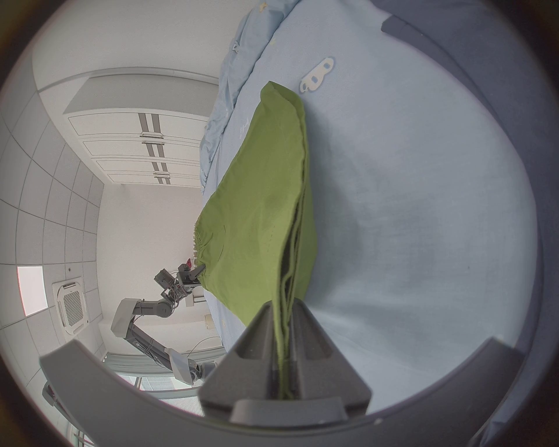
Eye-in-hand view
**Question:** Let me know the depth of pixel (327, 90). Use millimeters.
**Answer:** 105 millimeters

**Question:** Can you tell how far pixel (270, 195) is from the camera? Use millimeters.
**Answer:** 158 millimeters

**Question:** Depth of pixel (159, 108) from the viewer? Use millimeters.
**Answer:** 809 millimeters

